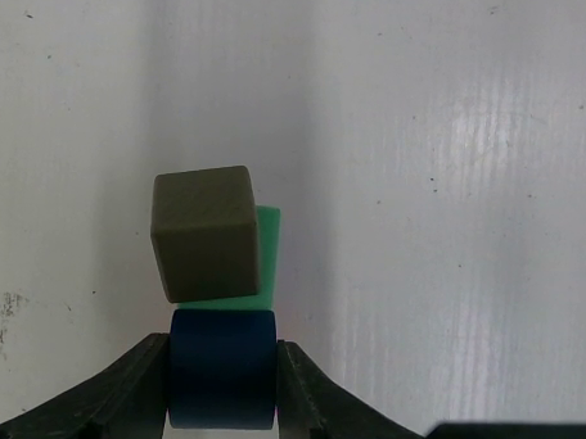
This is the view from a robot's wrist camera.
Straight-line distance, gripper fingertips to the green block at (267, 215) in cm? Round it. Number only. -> 5
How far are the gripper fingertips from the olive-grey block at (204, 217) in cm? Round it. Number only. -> 4
